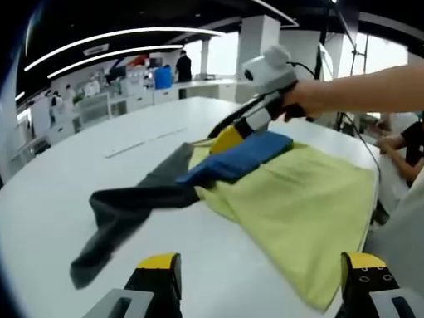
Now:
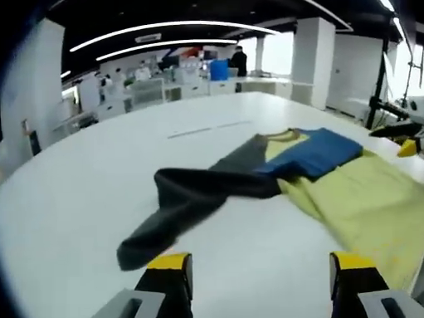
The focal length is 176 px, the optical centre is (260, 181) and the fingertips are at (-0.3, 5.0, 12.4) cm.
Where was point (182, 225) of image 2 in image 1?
[114, 242]
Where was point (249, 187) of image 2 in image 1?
[169, 198]
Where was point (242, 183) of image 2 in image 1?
[163, 195]
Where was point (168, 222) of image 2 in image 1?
[102, 241]
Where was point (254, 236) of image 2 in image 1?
[173, 244]
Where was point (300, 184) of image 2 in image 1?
[217, 189]
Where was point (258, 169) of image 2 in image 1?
[178, 179]
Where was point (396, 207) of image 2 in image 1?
[327, 198]
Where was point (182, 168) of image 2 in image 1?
[112, 189]
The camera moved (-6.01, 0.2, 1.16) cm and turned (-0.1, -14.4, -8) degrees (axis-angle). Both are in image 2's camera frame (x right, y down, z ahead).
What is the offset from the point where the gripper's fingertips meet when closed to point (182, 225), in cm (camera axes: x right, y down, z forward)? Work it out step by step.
In image 1: (114, 242)
Lens distortion: too large to triangulate
Depth ≈ 19.7 cm
Right of the camera ≈ -9.6 cm
Down from the camera ≈ 5.4 cm
Offset = (right, down, depth) - fingertips = (-9.6, 5.4, 19.7) - (-0.3, 5.0, 12.4) = (-9.3, 0.4, 7.3) cm
If I closed now, would that point be between the fingertips? no
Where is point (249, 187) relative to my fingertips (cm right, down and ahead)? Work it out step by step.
In image 1: (169, 198)
Lens distortion: too large to triangulate
Depth ≈ 25.5 cm
Right of the camera = (x - centre x) * depth / focal length = (249 - 260) * 25.5 / 176 = -1.6 cm
Down from the camera = (y - centre y) * depth / focal length = (187 - 181) * 25.5 / 176 = 0.9 cm
Offset = (right, down, depth) - fingertips = (-1.6, 0.9, 25.5) - (-0.3, 5.0, 12.4) = (-1.3, -4.1, 13.1) cm
If I closed now, would that point be between the fingertips? no
